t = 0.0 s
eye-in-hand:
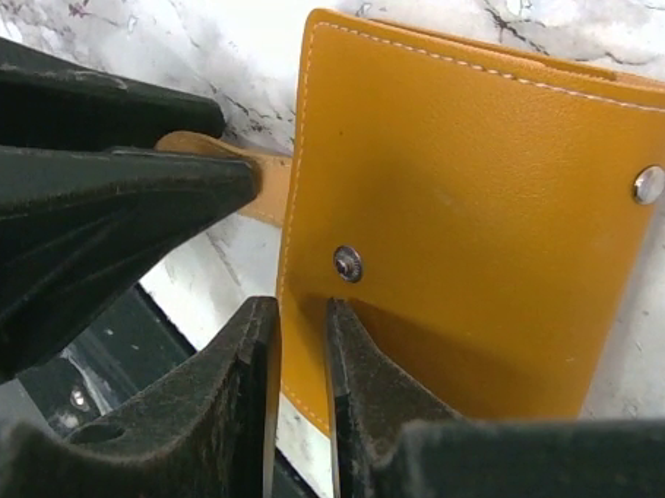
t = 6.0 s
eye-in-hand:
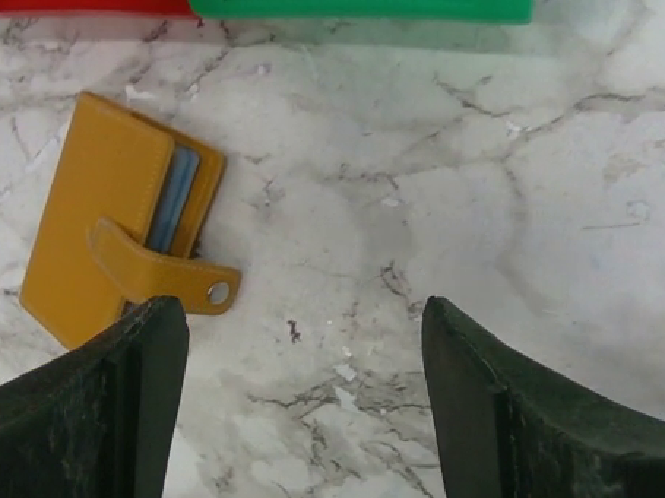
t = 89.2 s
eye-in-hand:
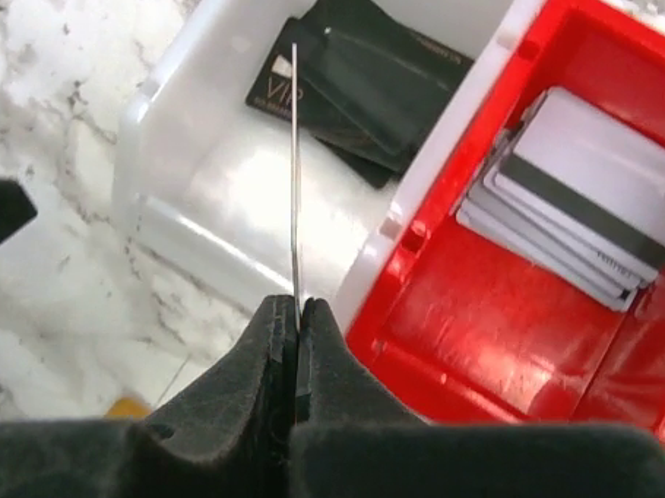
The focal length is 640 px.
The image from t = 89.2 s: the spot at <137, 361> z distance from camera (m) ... 0.315
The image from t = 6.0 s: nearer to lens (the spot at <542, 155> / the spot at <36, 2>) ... spot at <542, 155>
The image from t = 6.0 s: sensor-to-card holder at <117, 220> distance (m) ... 0.254
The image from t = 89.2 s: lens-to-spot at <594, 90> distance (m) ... 0.289
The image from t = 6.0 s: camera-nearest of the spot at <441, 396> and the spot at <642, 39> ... spot at <441, 396>
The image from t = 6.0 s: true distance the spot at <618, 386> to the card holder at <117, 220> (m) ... 0.194
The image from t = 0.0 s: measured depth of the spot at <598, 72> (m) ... 0.112
